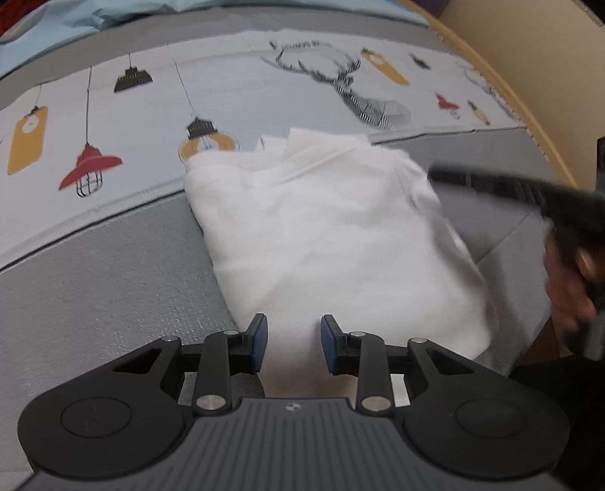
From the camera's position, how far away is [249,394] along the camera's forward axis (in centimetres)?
18.1

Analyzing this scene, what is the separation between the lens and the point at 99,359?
174 mm

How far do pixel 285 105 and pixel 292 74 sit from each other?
8.2 cm

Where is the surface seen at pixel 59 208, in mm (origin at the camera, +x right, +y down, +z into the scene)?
(-240, -45, 206)

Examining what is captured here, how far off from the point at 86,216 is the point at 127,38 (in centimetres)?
38.2

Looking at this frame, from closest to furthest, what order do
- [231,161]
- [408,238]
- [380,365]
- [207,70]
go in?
[380,365] < [408,238] < [231,161] < [207,70]

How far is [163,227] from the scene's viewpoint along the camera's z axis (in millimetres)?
229

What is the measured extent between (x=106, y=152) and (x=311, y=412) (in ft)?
1.038

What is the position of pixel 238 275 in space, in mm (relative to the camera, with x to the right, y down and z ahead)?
(-36, 14, 176)

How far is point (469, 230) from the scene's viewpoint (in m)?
0.324

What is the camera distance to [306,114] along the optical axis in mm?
327

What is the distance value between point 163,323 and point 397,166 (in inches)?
9.28

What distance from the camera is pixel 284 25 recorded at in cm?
42.6

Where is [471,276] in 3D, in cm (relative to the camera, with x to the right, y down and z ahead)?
(15.5, 2.1, 21.3)

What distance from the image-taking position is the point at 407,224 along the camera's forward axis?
0.673ft

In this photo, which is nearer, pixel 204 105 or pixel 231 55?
pixel 204 105

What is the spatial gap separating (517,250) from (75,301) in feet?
1.867

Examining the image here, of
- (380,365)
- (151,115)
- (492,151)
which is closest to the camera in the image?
(380,365)

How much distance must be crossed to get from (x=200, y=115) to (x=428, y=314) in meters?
0.311

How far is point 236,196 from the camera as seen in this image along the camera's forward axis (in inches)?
7.94

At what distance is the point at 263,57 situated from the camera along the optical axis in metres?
0.360

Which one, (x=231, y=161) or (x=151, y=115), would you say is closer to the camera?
(x=231, y=161)

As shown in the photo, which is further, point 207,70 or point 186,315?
point 207,70
